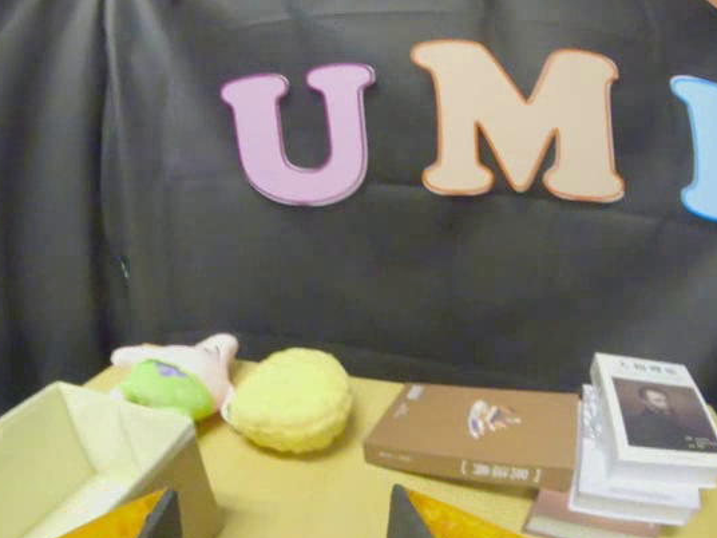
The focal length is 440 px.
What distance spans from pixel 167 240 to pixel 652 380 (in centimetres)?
98.6

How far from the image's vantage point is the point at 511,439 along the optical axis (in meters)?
0.450

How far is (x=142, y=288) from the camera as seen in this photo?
3.040ft

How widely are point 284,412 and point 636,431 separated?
1.357ft

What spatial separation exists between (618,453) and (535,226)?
0.461 meters

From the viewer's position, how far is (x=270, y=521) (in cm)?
38.4

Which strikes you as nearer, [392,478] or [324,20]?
[392,478]

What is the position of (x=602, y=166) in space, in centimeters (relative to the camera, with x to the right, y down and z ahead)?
(41.8, -21.1, 64.8)

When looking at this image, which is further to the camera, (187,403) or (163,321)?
(163,321)

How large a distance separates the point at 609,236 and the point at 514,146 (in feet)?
0.769

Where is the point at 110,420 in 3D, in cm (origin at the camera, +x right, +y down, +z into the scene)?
(-25.3, 17.5, 37.3)

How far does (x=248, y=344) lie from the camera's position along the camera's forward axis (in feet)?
3.109

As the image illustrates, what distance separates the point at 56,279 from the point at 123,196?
266 millimetres

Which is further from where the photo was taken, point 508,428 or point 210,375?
point 210,375

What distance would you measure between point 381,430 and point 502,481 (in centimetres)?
16.8

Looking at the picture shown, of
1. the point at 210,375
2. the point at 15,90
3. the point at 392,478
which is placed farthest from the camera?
the point at 15,90

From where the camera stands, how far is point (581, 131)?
0.647 meters

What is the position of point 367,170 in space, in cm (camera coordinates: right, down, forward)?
(2.0, -20.7, 78.8)

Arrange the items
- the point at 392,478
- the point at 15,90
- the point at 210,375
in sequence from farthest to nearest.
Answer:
the point at 15,90
the point at 210,375
the point at 392,478

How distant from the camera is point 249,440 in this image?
20.74 inches

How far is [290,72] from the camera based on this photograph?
78.4 cm

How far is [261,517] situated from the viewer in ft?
1.276

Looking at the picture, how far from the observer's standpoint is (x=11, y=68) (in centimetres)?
65.3
